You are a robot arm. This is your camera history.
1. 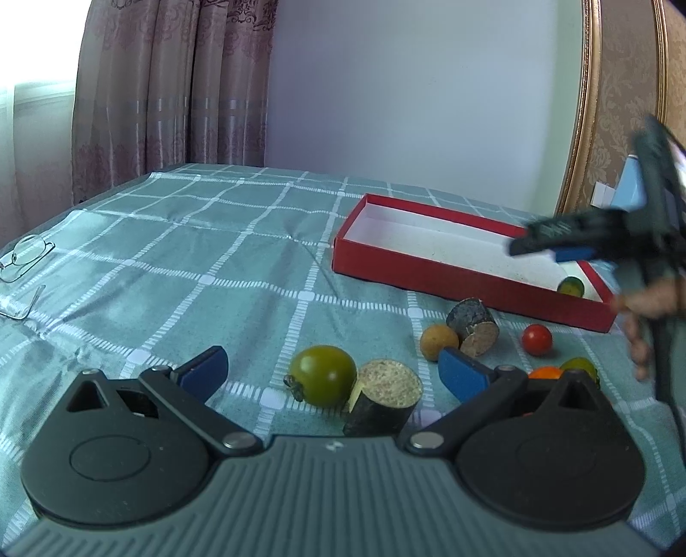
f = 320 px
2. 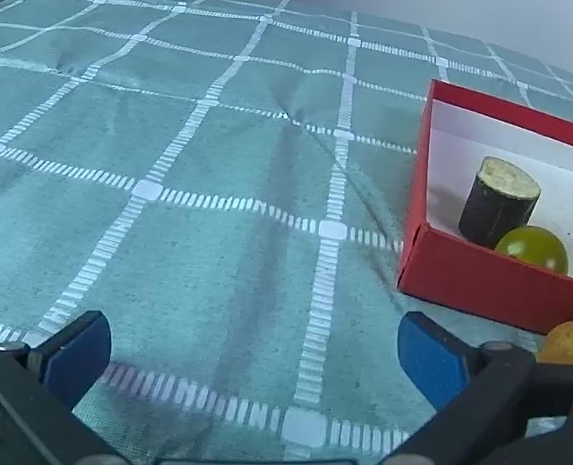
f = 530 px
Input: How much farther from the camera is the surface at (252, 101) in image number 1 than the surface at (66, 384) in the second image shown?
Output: 42 inches
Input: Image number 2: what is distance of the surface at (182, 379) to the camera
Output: around 6 inches
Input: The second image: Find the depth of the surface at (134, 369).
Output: around 6 inches
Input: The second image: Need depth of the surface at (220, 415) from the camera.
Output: around 6 inches
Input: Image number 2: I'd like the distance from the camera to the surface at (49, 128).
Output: around 10 inches
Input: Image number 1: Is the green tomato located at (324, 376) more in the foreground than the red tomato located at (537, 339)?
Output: yes
